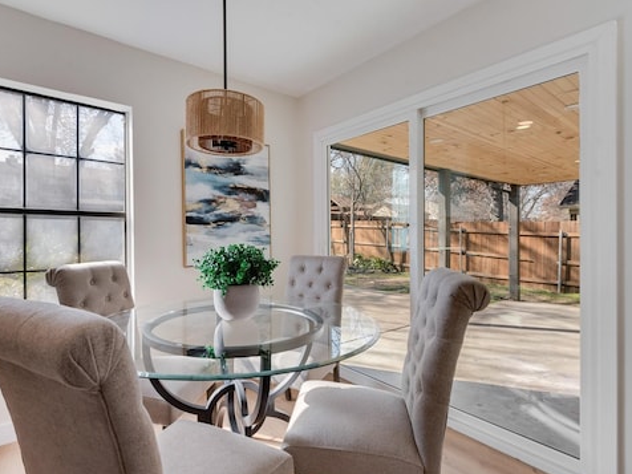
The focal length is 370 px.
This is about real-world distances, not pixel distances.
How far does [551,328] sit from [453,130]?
1303 millimetres

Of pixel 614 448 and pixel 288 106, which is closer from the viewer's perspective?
pixel 614 448

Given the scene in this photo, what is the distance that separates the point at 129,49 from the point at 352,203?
203 centimetres

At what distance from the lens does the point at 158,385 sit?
151 centimetres

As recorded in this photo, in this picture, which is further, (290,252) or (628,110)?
(290,252)

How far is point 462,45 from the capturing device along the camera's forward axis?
229 centimetres

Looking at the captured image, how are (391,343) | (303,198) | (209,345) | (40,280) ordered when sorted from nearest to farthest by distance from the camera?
(209,345) → (40,280) → (391,343) → (303,198)

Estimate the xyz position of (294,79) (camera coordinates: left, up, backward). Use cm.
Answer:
(20, 135, -318)

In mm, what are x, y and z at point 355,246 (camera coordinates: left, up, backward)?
(-311, -78, -3122)

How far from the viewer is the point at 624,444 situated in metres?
1.73

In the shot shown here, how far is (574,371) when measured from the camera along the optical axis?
6.50 ft

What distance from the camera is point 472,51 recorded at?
225 cm

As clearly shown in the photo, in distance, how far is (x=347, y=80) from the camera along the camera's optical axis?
307cm

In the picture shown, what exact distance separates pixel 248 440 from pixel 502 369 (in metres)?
1.69

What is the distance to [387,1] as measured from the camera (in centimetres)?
219

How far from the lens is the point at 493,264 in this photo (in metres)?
2.33

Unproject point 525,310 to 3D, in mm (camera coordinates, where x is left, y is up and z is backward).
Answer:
(-1178, -417, -2213)

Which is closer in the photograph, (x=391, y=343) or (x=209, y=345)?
(x=209, y=345)

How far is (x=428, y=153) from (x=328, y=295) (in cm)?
119

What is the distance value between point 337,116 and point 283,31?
34.7 inches

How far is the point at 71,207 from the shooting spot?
7.75 feet

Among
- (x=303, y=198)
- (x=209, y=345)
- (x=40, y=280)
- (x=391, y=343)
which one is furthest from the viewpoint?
(x=303, y=198)

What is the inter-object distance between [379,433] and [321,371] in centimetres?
81
